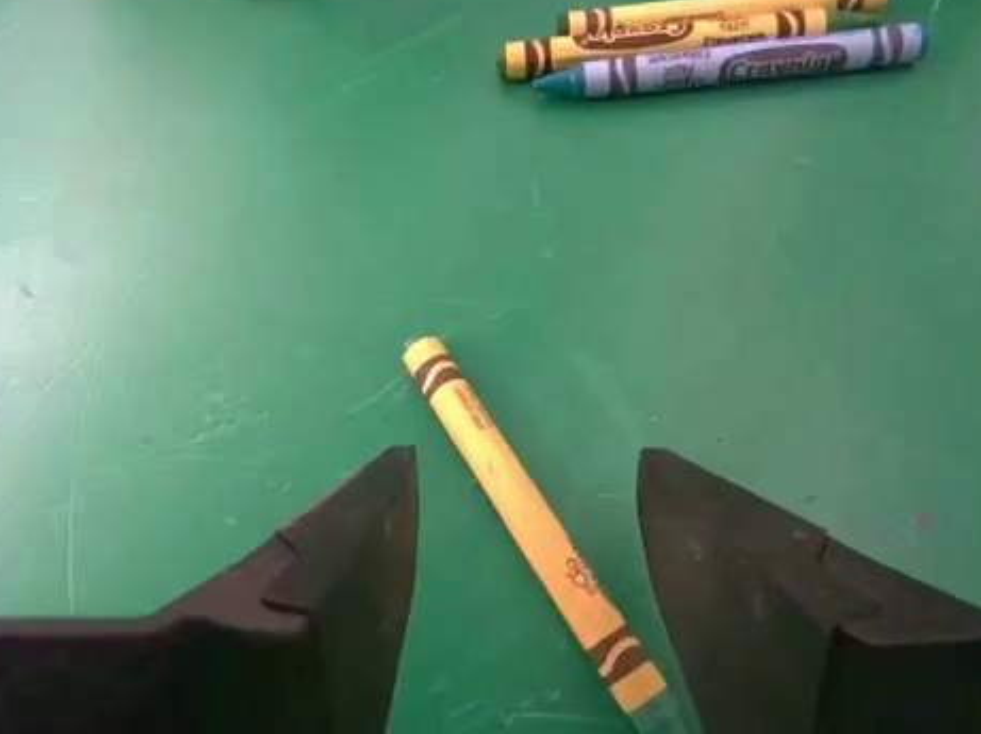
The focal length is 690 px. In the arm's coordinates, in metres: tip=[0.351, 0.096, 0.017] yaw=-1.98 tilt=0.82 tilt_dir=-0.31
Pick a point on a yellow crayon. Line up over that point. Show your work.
Yellow crayon: pixel (513, 524)
Going straight down, the gripper lands at: (534, 506)
Error right in the image ≈ -0.004 m
Error up in the image ≈ -0.003 m
Image right, in the arm's axes = (cos(yaw), sin(yaw)) = (cos(-1.98), sin(-1.98)) = (-0.398, -0.917)
Image up, in the arm's axes = (-sin(yaw), cos(yaw)) = (0.917, -0.398)
Move = error right × image right + error up × image up = -0.004 × (-0.398, -0.917) + (-0.003) × (0.917, -0.398) = (-0.001, 0.005) m
New position = tip + move = (0.351, 0.096) + (-0.001, 0.005) = (0.350, 0.101) m
Distance to move = √((-0.001)² + 0.005²) = 0.005 m
Lined up before the move (within 0.02 m)? 0.005 < 0.02, so yes
